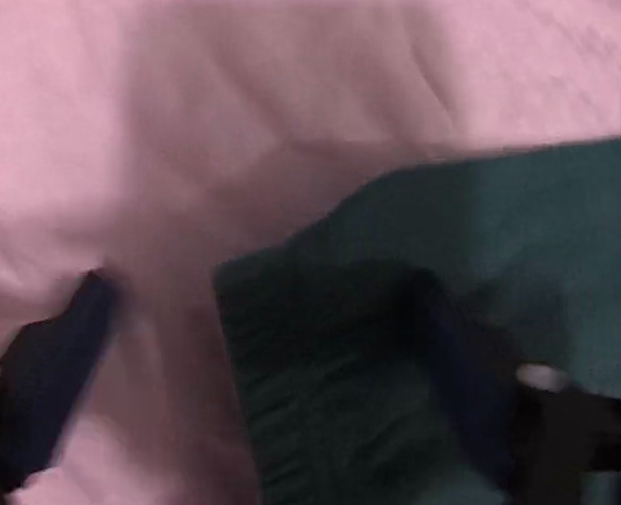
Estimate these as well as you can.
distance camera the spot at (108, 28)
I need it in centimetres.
The spot at (108, 28) sits about 12.5 cm away.
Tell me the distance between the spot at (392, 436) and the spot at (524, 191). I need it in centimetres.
Looks like 7.3 cm.
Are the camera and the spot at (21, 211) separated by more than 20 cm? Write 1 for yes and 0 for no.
0
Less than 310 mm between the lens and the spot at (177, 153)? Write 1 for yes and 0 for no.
1
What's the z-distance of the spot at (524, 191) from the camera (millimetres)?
Its depth is about 129 mm.
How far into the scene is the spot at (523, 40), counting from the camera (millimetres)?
143 mm.
